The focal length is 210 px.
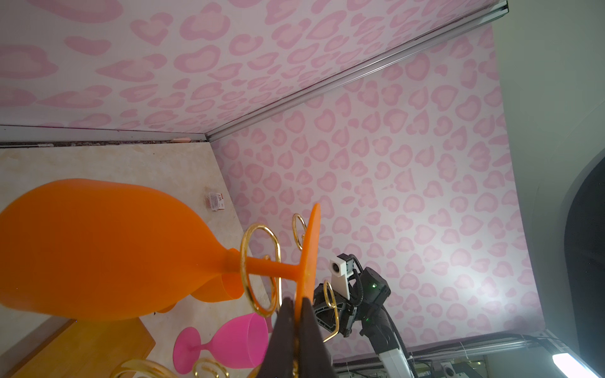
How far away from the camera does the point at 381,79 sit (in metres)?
0.676

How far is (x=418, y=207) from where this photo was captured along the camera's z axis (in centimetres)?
75.3

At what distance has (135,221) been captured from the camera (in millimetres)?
116

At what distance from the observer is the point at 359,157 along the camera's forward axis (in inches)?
29.24

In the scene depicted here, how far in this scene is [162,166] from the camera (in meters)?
0.513

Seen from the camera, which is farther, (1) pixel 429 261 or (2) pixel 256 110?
(1) pixel 429 261

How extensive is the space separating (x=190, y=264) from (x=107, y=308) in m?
0.044

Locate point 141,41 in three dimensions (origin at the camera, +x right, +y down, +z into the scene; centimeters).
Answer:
(-18.2, -16.4, 25.1)

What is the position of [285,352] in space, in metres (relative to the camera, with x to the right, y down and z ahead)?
(-0.003, 0.046, 0.064)

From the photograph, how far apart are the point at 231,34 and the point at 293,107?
44.3 cm

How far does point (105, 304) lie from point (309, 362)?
11.4 centimetres

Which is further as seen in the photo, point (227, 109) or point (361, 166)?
point (361, 166)

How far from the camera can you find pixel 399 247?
79.2cm

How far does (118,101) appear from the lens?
0.349 meters

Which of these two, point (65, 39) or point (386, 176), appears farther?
point (386, 176)

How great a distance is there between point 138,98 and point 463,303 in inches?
44.88

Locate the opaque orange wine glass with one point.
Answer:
(98, 249)

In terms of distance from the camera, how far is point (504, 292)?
76.3 cm
